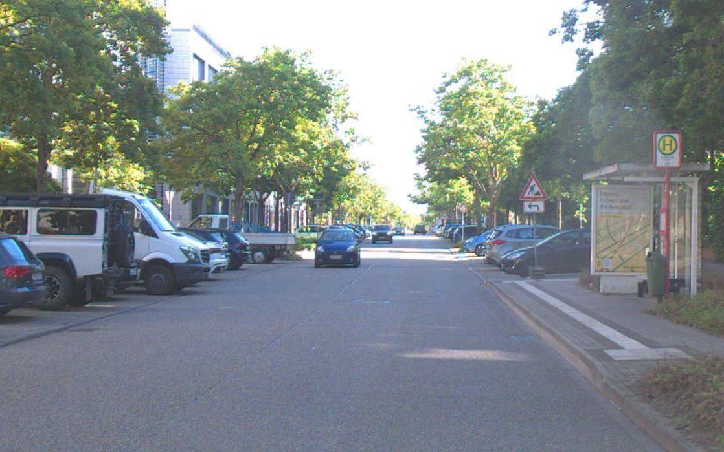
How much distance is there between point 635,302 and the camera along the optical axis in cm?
1888

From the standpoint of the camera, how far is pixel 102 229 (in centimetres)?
1970

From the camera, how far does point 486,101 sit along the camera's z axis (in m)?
64.6

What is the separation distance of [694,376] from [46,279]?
1215 centimetres

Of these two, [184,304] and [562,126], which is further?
[562,126]

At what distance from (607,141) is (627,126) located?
0.84m

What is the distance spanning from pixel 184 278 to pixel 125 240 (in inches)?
190

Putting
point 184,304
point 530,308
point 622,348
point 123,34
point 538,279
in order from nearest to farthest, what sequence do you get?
point 622,348, point 530,308, point 184,304, point 538,279, point 123,34

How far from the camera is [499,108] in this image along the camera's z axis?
66.9m

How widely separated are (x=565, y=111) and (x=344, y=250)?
35.4ft

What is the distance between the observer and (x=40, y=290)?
57.3ft

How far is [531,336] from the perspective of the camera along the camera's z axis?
1573 cm

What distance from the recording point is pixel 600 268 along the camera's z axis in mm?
22175

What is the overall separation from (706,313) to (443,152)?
190ft

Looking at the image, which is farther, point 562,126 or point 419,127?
point 419,127

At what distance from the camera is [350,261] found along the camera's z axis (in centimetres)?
4136

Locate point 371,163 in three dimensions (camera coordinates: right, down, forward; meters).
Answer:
(0.68, -4.31, 75.14)

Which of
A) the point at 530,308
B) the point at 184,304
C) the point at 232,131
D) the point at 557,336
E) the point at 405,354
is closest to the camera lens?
the point at 405,354

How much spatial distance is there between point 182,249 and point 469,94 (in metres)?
47.3

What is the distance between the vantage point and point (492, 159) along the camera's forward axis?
68760mm

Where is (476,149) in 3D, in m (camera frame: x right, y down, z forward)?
(7.94, -5.04, 72.13)

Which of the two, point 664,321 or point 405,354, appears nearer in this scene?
point 405,354

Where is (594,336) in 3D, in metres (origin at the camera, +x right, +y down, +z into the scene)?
(3.08, 1.41, 13.71)
